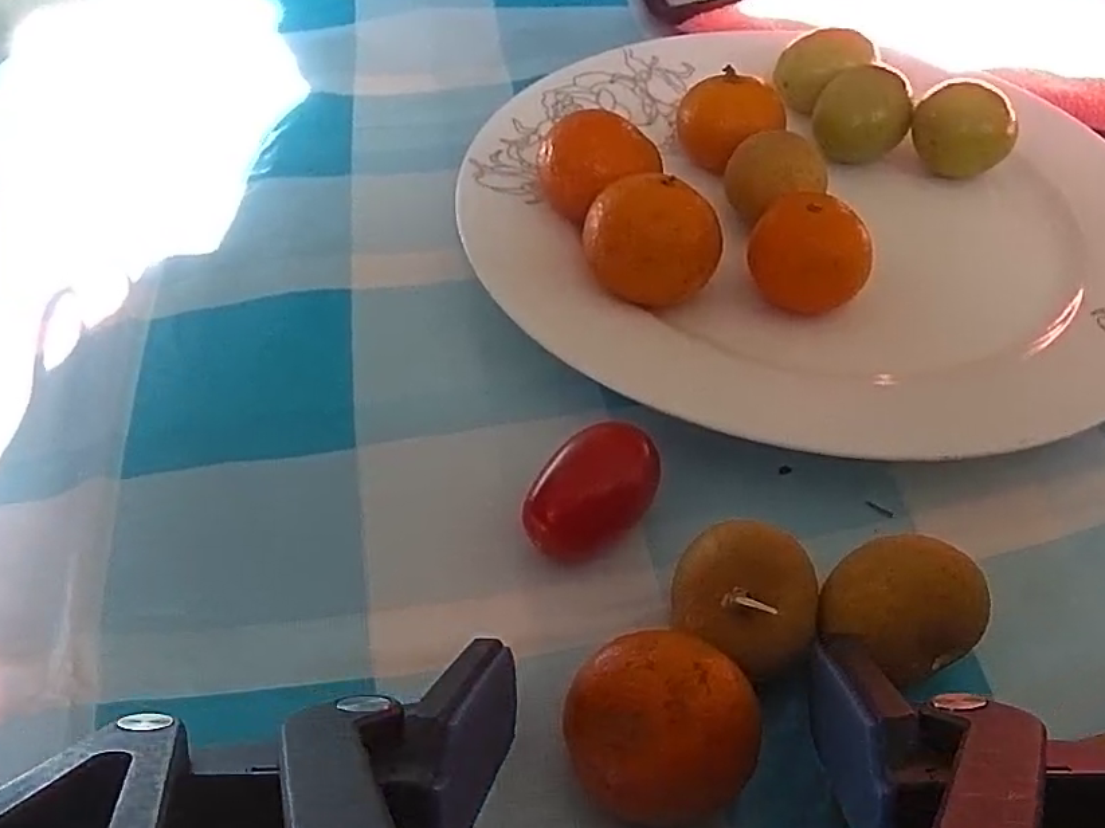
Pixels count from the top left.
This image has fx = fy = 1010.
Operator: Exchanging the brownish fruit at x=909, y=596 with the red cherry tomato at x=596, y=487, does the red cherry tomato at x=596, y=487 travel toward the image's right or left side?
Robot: Right
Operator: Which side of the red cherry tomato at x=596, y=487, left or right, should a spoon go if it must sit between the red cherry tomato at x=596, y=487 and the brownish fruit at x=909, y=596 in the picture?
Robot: Right
